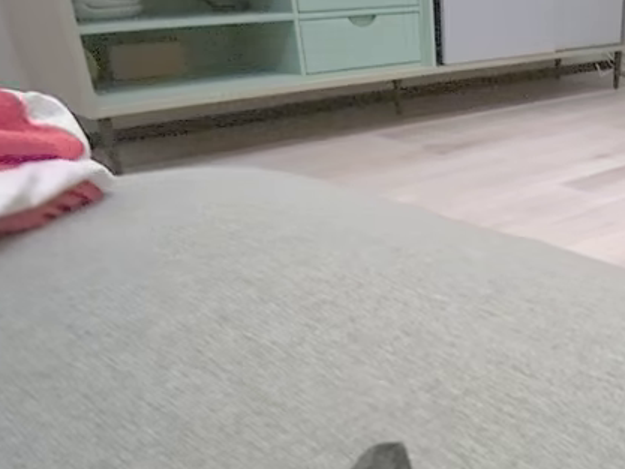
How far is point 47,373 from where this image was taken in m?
0.257

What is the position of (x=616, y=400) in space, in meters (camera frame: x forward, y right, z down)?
(0.192, 0.082, 0.044)

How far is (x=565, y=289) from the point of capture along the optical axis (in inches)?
11.33

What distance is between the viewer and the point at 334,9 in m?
2.231

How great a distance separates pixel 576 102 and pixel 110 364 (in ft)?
8.946

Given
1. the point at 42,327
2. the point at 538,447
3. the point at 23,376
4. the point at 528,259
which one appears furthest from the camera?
the point at 528,259

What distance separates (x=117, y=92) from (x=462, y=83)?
1.484 metres

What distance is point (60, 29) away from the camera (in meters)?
1.982

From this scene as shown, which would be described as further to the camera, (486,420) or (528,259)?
(528,259)

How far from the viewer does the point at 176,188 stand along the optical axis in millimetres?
498

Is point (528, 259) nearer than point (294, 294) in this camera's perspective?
No

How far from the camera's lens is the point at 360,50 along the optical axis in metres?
2.302

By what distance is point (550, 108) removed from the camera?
2.644 meters

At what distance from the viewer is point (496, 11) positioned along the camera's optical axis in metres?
2.511

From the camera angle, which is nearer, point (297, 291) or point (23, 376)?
point (23, 376)

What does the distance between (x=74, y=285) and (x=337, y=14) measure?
2012 mm

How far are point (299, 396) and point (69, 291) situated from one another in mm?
140

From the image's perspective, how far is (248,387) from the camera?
0.229 m

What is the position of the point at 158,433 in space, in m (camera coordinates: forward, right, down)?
(0.212, -0.041, 0.053)

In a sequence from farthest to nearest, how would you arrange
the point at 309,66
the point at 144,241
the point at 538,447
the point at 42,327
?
the point at 309,66 > the point at 144,241 > the point at 42,327 > the point at 538,447

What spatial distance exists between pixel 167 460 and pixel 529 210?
4.901 ft

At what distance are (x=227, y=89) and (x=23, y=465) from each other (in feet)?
6.455

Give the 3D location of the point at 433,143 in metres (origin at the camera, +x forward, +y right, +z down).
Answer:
(2.251, 0.348, -0.269)
